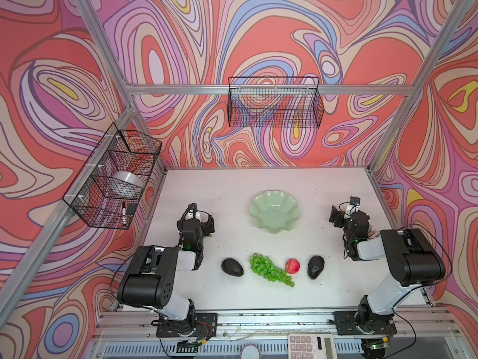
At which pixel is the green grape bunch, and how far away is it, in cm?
(261, 264), 82.8 cm
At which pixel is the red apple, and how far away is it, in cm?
(292, 265), 83.4 cm
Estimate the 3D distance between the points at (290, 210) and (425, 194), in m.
0.547
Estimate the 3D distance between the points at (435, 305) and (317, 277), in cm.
46.4
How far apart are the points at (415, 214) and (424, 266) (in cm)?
56.0
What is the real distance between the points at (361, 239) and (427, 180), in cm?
38.0
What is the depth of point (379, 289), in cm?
61.4
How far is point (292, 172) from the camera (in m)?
1.268
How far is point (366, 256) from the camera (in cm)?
68.9
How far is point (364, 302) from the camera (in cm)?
68.8
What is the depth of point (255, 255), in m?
0.874
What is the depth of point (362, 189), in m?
1.148
